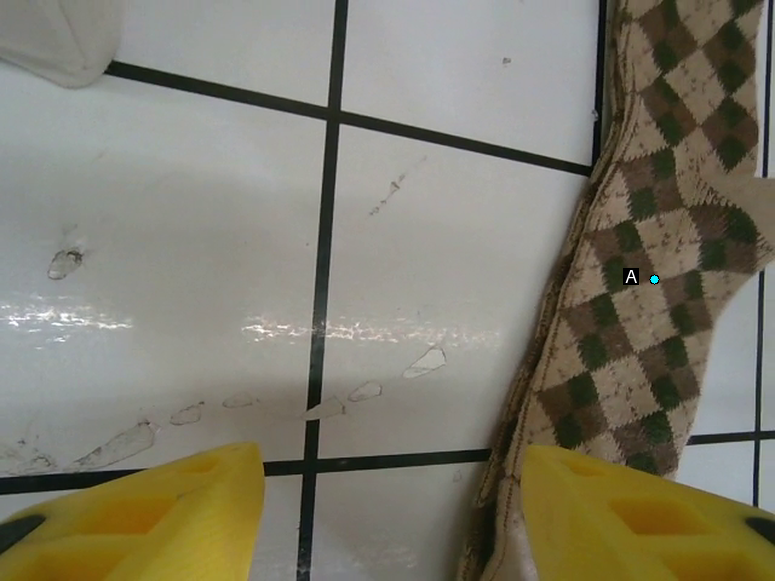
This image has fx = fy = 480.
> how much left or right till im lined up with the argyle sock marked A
Best guess: 101 millimetres to the right.
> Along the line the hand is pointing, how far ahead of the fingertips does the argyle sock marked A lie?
97 millimetres or so.
